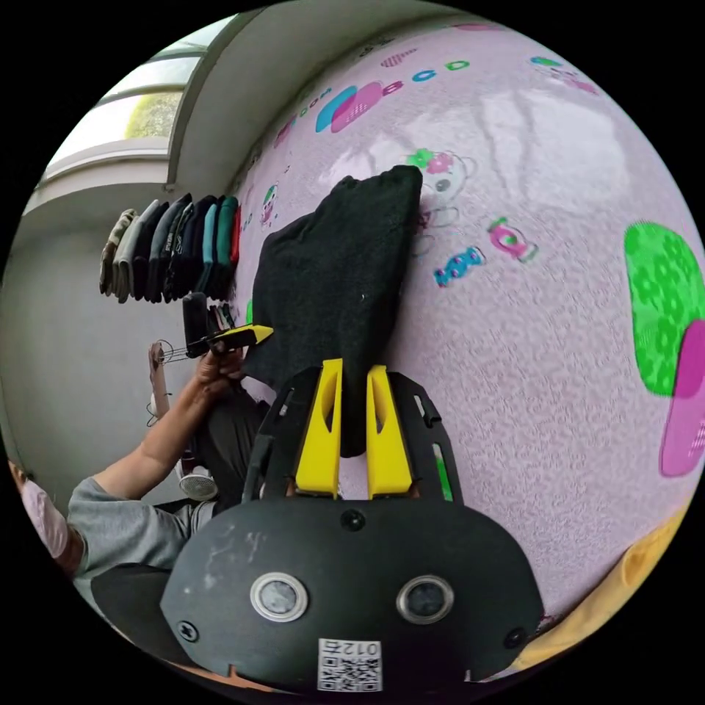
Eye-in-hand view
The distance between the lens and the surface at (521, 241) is 14.4 cm.
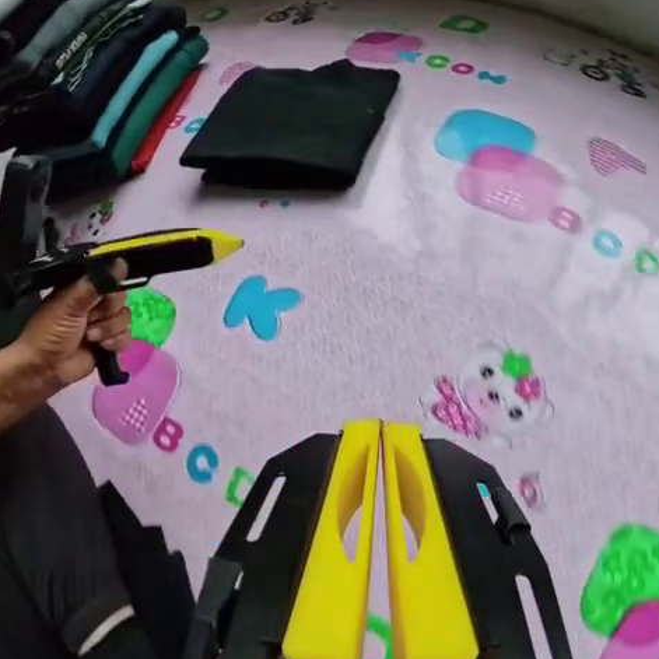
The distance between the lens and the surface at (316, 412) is 54.3 cm.
